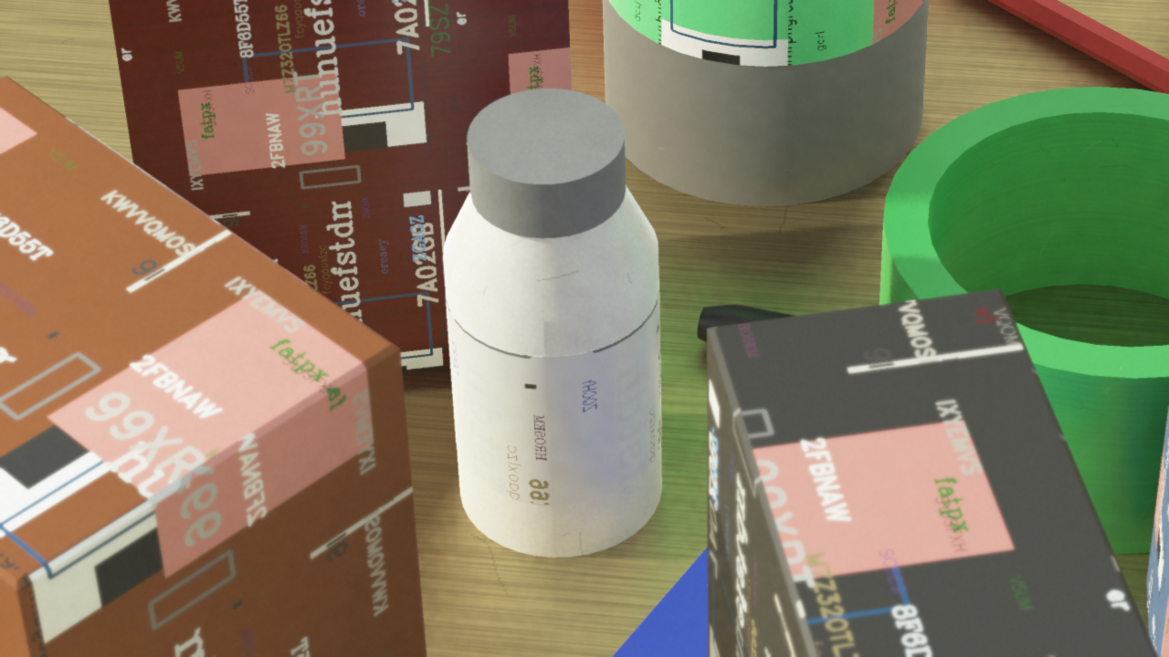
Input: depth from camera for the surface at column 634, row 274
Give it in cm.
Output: It's 61.0 cm away.
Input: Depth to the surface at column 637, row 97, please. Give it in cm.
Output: Roughly 72.9 cm from the viewpoint.
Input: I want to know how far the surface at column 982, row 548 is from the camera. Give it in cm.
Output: I'd say 38.0 cm.
